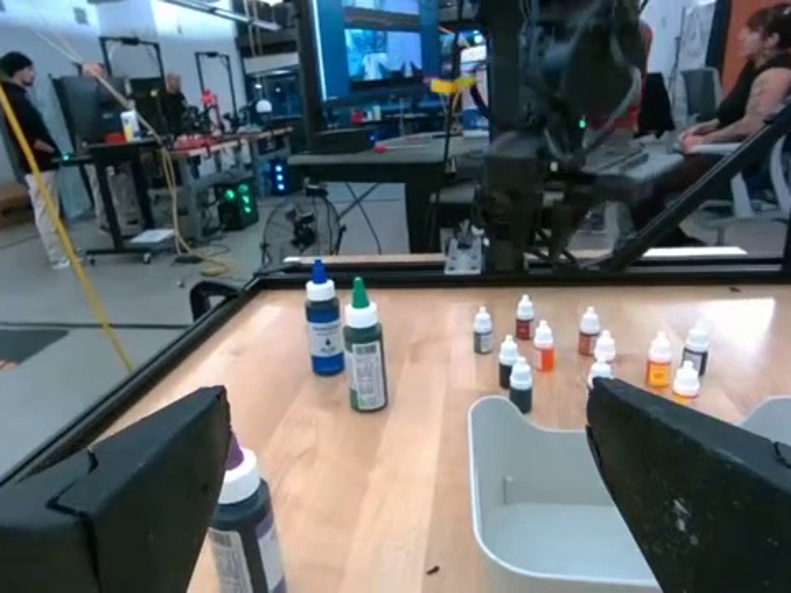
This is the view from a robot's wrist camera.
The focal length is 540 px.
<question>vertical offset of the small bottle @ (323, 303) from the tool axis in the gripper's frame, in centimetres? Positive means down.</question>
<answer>11.6</answer>
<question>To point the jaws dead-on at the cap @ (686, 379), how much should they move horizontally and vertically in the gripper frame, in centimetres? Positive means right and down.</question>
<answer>[23.4, 13.3]</answer>
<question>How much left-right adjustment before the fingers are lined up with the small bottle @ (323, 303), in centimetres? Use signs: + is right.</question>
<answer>-4.1</answer>
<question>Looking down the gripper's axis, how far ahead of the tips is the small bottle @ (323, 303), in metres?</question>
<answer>0.371</answer>
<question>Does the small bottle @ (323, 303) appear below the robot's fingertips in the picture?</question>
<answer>no</answer>
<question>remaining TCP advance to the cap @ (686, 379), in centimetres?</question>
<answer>25.3</answer>
